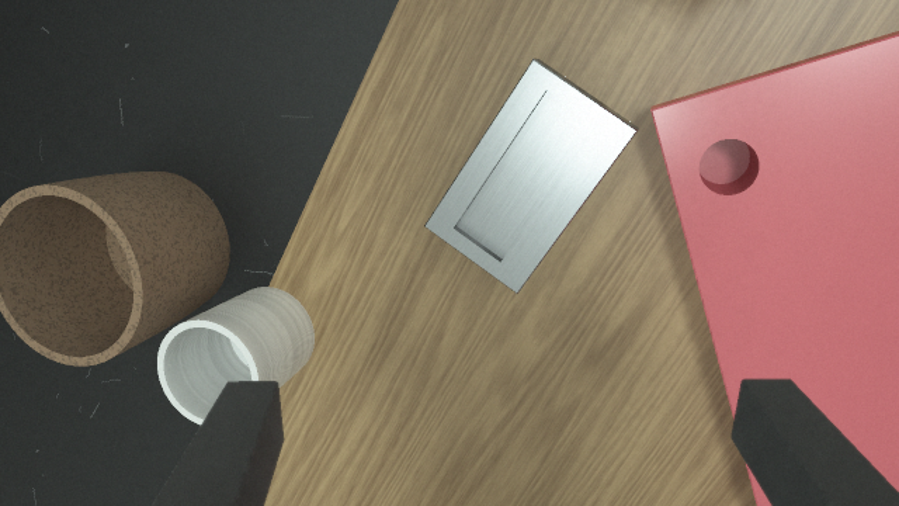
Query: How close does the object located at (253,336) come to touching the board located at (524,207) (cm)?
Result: 6.6 centimeters
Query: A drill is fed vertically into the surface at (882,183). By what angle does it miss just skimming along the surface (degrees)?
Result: 90°
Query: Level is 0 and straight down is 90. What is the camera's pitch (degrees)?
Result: 69°
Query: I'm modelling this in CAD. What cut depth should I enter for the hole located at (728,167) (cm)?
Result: 2.4 centimeters
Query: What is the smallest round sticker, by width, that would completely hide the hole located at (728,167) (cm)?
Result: 1.7 centimeters
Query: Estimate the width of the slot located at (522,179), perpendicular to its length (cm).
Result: 2.0 centimeters
